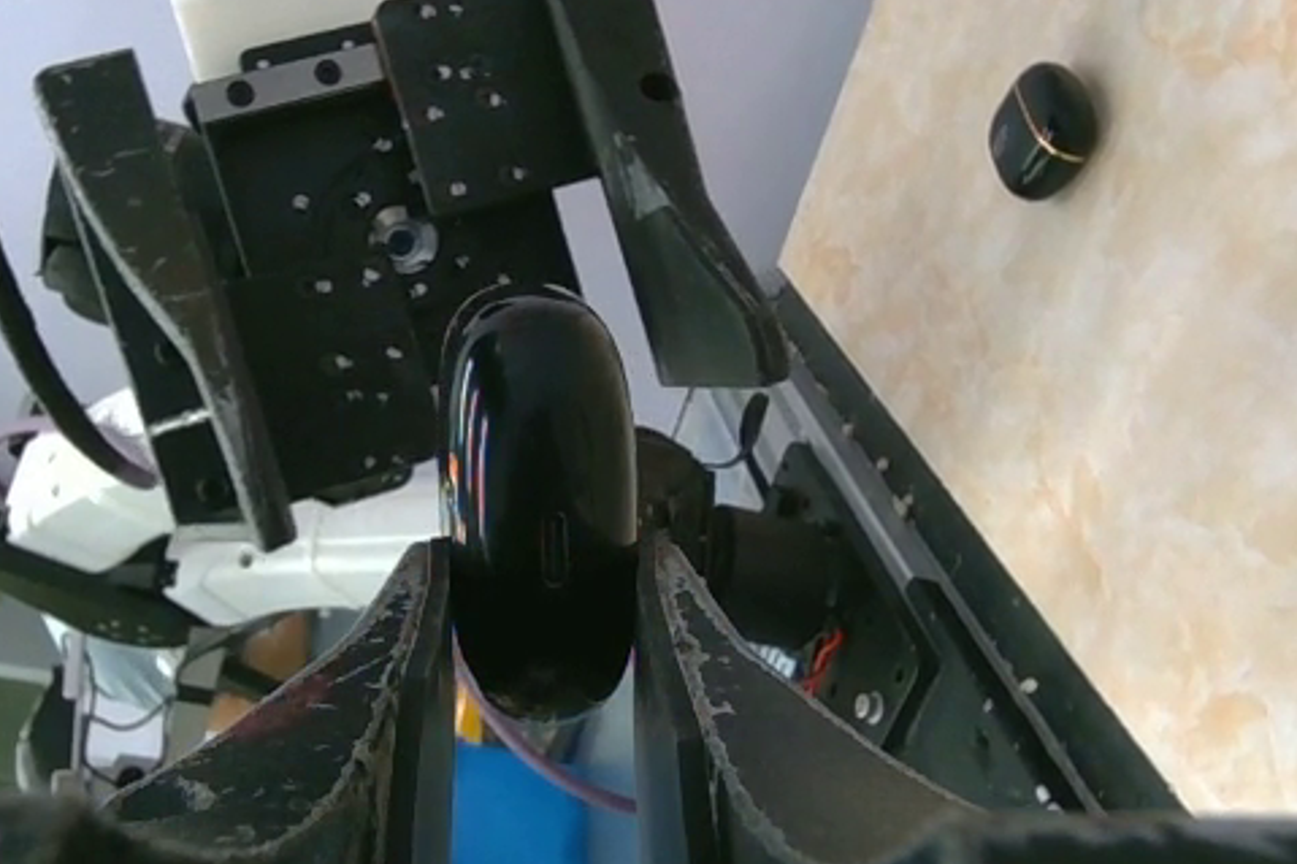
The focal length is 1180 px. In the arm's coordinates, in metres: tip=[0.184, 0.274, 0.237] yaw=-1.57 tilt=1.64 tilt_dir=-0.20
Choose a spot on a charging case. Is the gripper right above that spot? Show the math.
Charging case: at (537, 478)
Spot straight below the gripper: right of the image
Error right in the image: about 0.020 m (as if seen from straight overhead; perspective puts the point's pixel left of the landing spot)
Error up in the image: about -0.007 m
Image right, in the arm's axes = (cos(yaw), sin(yaw)) = (cos(-1.57), sin(-1.57)) = (0.001, -1.000)
Image up, in the arm's axes = (-sin(yaw), cos(yaw)) = (1.000, 0.001)
Move = error right * image right + error up * image up = 0.020 * (0.001, -1.000) + (-0.007) * (1.000, 0.001) = (-0.007, -0.020) m
New position = tip + move = (0.184, 0.274) + (-0.007, -0.020) = (0.177, 0.254) m
Length of the move = sqrt((-0.007)^2 + (-0.020)^2) = 0.021 m
Lined up (within 0.02 m)? 0.021 >= 0.02, so no
